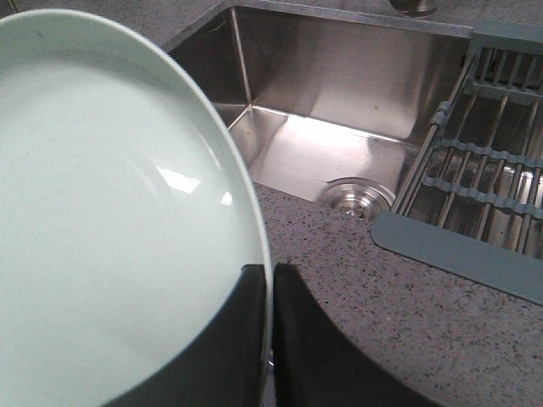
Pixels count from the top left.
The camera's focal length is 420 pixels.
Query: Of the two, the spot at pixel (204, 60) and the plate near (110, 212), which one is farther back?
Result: spot at pixel (204, 60)
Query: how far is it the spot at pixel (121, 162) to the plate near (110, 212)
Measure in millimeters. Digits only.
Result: 20
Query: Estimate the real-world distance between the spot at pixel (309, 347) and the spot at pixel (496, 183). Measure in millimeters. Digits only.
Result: 443
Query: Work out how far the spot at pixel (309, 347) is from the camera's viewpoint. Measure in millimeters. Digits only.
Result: 76
